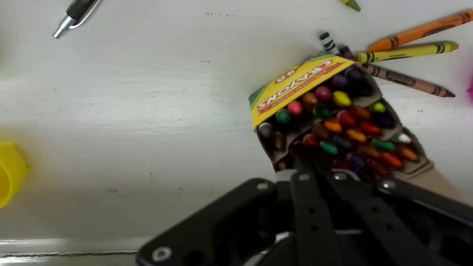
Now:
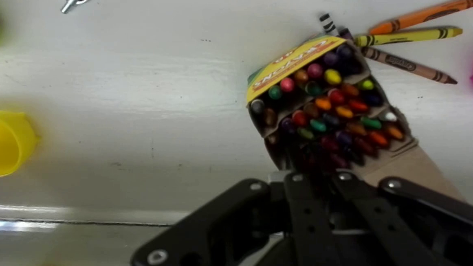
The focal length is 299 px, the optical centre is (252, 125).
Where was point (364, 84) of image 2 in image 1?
[376, 106]
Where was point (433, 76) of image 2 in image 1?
[432, 91]
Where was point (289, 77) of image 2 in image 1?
[297, 100]
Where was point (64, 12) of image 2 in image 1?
[56, 37]
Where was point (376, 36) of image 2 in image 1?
[375, 53]
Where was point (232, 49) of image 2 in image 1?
[232, 70]
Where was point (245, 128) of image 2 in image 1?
[247, 148]
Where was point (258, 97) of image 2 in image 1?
[266, 121]
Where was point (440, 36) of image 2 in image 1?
[438, 51]
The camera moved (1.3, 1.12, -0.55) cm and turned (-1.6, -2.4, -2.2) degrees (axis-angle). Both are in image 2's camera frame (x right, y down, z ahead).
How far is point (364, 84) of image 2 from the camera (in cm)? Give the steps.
Same point in image 1: (376, 106)
Lens distortion: small
Without the rotation = (376, 106) rotated by (1.6, 2.4, 2.2) degrees = (392, 102)
Disparity in x = 392 - 364 = 28 px
Pixels from centre = 392 - 252 = 140 px
Depth = (focal length * move right - pixels from centre * move ahead) / disparity = (299 * 1.3 - 140 * (-0.55)) / 28 = (388.7 - (-77)) / 28 = 465.7 / 28 = 16.6 cm
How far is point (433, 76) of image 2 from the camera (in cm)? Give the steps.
Same point in image 1: (432, 91)
Lens distortion: small
Without the rotation = (432, 91) rotated by (1.6, 2.4, 2.2) degrees = (452, 89)
Disparity in x = 452 - 433 = 19 px
Pixels from centre = 452 - 252 = 200 px
Depth = (focal length * move right - pixels from centre * move ahead) / disparity = (299 * 1.3 - 200 * (-0.55)) / 19 = (388.7 - (-110)) / 19 = 498.7 / 19 = 26.2 cm
